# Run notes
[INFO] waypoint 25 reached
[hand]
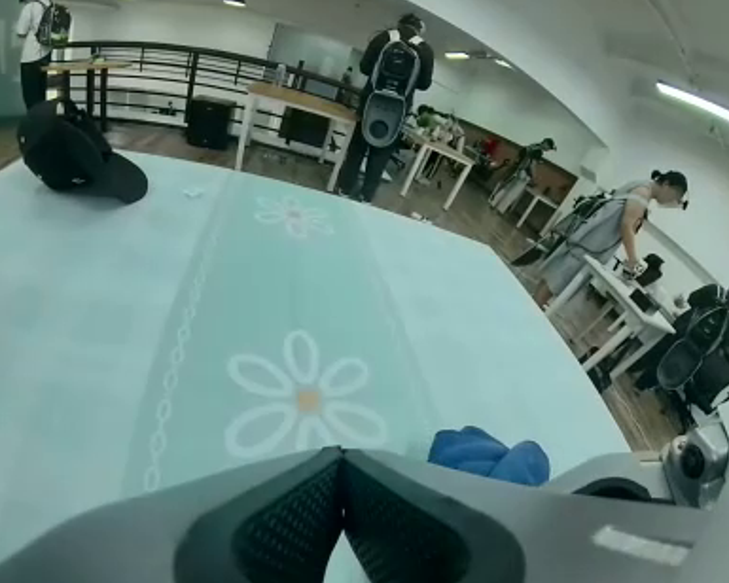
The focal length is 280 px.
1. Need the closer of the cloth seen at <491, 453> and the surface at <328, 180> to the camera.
The cloth seen at <491, 453>.
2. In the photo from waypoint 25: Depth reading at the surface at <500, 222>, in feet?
16 feet.
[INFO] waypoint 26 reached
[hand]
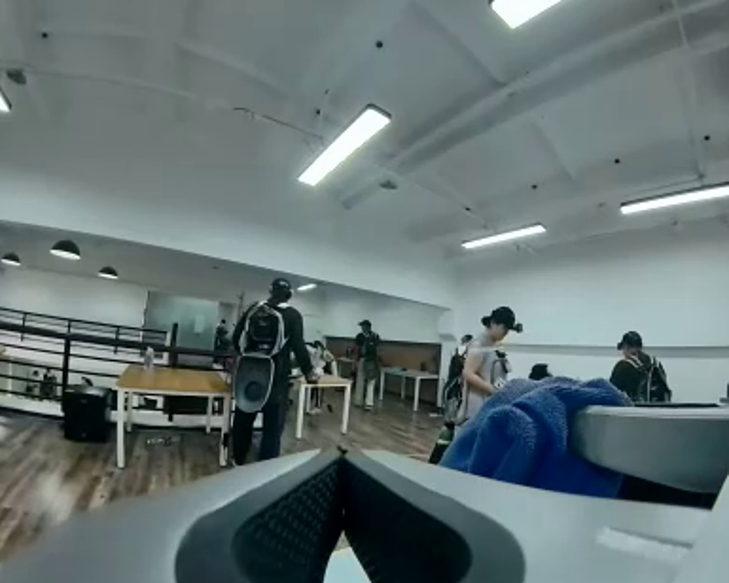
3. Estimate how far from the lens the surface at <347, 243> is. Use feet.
15 feet.
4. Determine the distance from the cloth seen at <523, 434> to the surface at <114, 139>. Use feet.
15 feet.
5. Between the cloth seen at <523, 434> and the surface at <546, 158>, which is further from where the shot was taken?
The surface at <546, 158>.
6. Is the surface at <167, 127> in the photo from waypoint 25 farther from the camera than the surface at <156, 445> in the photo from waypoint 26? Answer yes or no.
Yes.
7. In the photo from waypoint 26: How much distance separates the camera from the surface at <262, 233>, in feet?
12 feet.
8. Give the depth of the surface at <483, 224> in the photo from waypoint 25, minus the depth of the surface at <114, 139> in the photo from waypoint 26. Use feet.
5 feet.
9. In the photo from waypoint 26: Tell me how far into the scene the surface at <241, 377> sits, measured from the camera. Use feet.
7 feet.
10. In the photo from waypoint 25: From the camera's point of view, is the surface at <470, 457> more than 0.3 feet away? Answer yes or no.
Yes.
